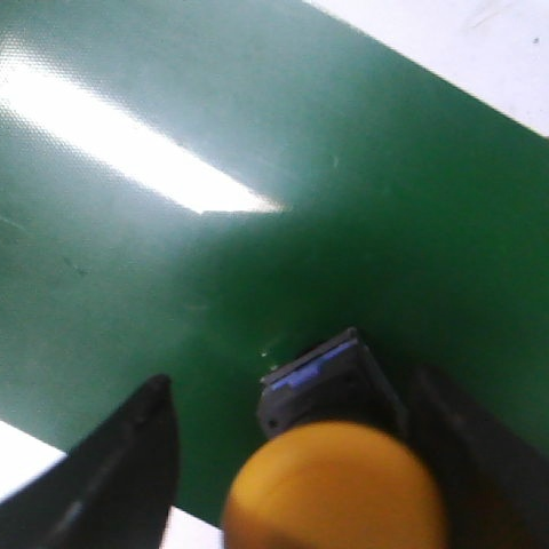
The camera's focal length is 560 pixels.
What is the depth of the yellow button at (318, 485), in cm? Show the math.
True size ≈ 3.4 cm
Endpoints: (232, 485), (435, 485)
Apparent size = 435 − 232 = 203 px
Depth = focal length × true size ÷ apparent size = 560 × 3.4 ÷ 203 = 9.4 cm
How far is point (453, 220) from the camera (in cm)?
16.7
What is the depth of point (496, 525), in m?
0.072
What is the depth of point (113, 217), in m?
0.164
